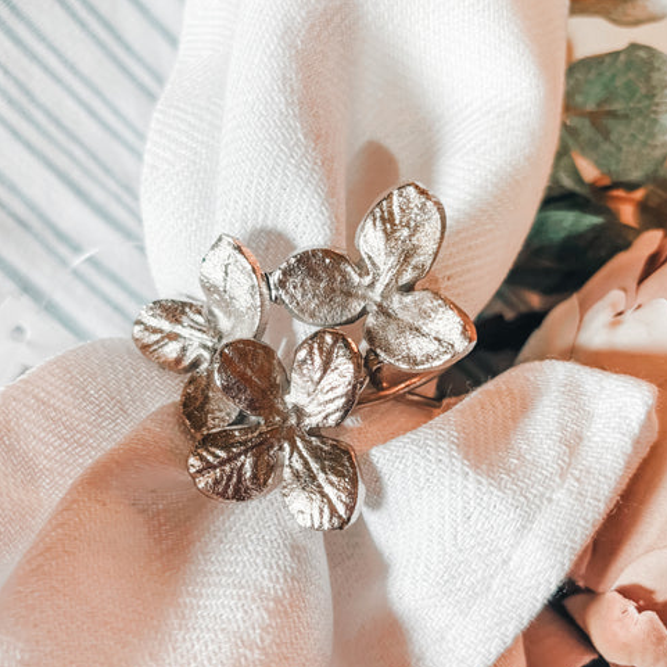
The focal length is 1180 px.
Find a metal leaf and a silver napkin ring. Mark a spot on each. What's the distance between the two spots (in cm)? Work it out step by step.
Metal leaf: at (401, 237), depth ≈ 20.0 cm
Silver napkin ring: at (325, 366), depth ≈ 19.5 cm
Offset across the image ≈ 2.5 cm
Depth offset = 20.0 - 19.5 = 0.5 cm
Total distance = sqrt(offset across the image^2 + depth offset^2) = sqrt(2.5^2 + 0.5^2) = 2.5 cm
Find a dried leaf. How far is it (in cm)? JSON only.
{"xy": [627, 111], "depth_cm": 25.6}
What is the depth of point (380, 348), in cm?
20.3
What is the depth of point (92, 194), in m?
0.299
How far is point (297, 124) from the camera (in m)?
0.211
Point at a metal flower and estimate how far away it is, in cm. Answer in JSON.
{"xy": [382, 286], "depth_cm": 20.5}
